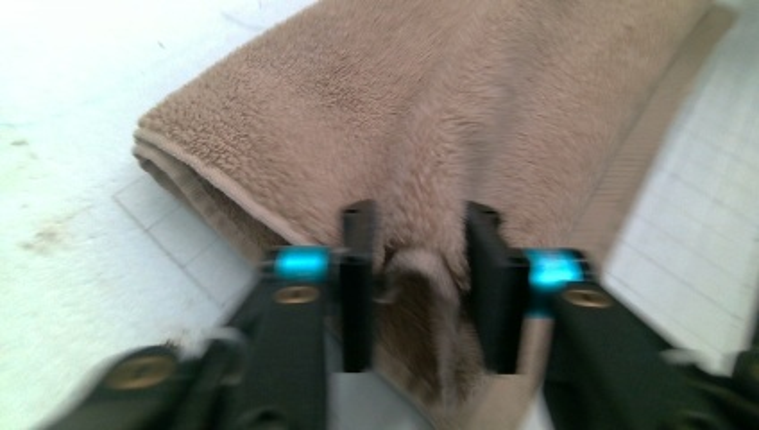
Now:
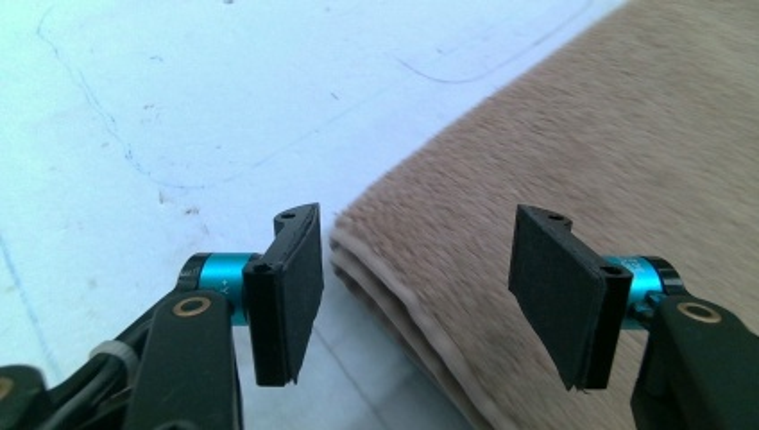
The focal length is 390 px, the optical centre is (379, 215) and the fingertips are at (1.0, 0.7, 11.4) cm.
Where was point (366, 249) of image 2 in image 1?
[161, 138]
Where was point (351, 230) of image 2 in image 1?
[149, 126]
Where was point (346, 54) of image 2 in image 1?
[175, 11]
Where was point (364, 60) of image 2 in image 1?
[192, 15]
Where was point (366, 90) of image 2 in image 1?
[191, 39]
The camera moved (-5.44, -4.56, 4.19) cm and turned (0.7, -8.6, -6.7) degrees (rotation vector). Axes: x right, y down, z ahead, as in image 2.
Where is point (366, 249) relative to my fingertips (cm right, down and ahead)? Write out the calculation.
In image 1: (161, 138)
Lens distortion: small
Corrected for the turn = (161, 138) rotated by (-0.7, 8.6, 6.7) degrees = (242, 128)
Disparity in x = 242 - 366 = -124 px
Pixels from centre = 242 - 379 = -137 px
Depth = (focal length · move right - pixels from centre · move ahead) / disparity = (390 · (-5.44) - (-137) · 4.19) / (-124) = (-2121.6 - (-574.03)) / (-124) = -1547.57 / (-124) = 12.5 cm
Right of the camera = (x - centre x) · depth / focal length = (366 - 379) · 12.5 / 390 = -0.4 cm
Down from the camera = (y - centre y) · depth / focal length = (249 - 215) · 12.5 / 390 = 1.1 cm
From the fingertips = (right, down, depth) - fingertips = (-0.4, 1.1, 12.5) - (1.0, 0.7, 11.4) = (-1.4, 0.4, 1.1) cm
Would closing now pinch that exact spot? maybe
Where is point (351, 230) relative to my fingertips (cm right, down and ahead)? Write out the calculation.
In image 1: (149, 126)
Lens distortion: small
Corrected for the turn = (149, 126) rotated by (-0.7, 8.6, 6.7) degrees = (233, 116)
Disparity in x = 233 - 351 = -118 px
Pixels from centre = 233 - 379 = -146 px
Depth = (focal length · move right - pixels from centre · move ahead) / disparity = (390 · (-5.44) - (-146) · 4.19) / (-118) = (-2121.6 - (-611.74)) / (-118) = -1509.86 / (-118) = 12.8 cm
Right of the camera = (x - centre x) · depth / focal length = (351 - 379) · 12.8 / 390 = -0.9 cm
Down from the camera = (y - centre y) · depth / focal length = (230 - 215) · 12.8 / 390 = 0.5 cm
From the fingertips = (right, down, depth) - fingertips = (-0.9, 0.5, 12.8) - (1.0, 0.7, 11.4) = (-1.9, -0.2, 1.4) cm
Would closing now pinch that exact spot? maybe
